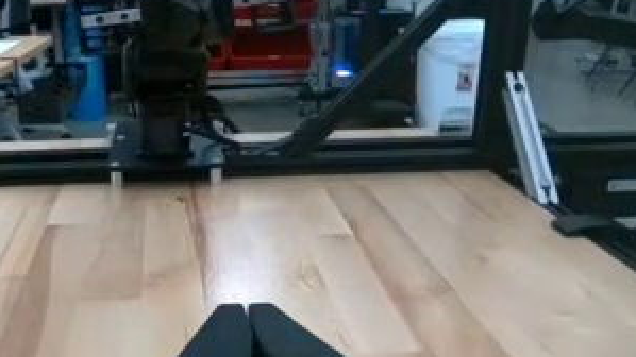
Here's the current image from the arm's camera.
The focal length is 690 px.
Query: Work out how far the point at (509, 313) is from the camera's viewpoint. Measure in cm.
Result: 50.9 centimetres.
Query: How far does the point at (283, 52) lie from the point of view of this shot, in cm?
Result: 379.9 centimetres.
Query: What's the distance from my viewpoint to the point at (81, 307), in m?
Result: 0.473 metres.
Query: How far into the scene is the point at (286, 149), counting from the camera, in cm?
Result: 77.9 centimetres.
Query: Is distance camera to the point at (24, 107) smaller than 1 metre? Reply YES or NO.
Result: NO.
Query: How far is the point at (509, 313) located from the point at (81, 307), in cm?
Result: 30.3 centimetres.
